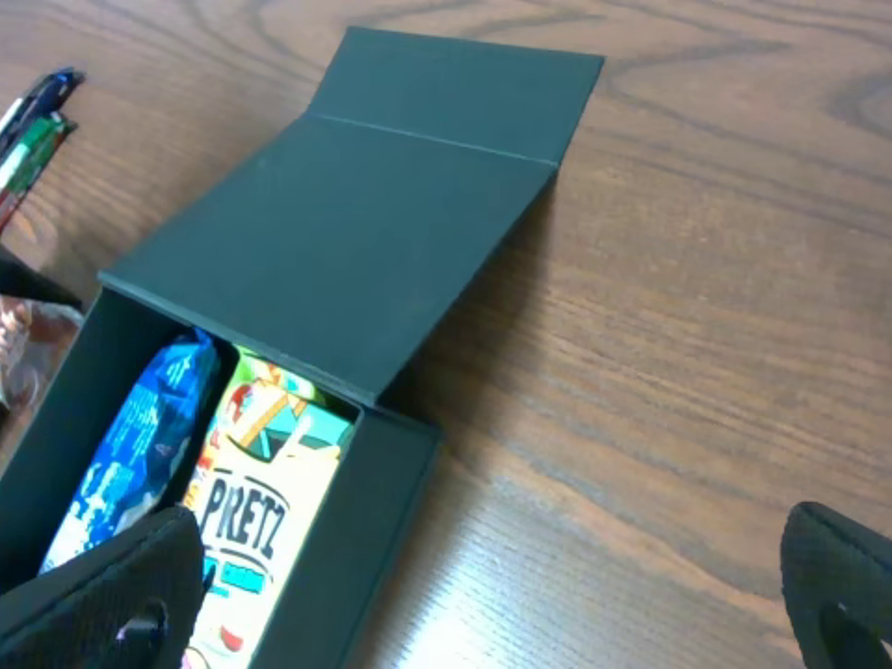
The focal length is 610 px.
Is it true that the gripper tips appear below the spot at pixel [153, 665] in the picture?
no
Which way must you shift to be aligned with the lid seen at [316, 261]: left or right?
left
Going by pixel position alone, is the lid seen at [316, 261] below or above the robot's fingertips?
above
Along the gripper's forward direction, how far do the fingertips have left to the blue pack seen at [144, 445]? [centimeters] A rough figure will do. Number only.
21
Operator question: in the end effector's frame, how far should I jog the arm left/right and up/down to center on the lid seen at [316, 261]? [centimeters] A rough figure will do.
left: 9 / down: 3
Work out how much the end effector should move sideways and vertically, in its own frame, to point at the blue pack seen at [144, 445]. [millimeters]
left: 197 / down: 132
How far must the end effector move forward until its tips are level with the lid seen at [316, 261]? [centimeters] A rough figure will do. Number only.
24
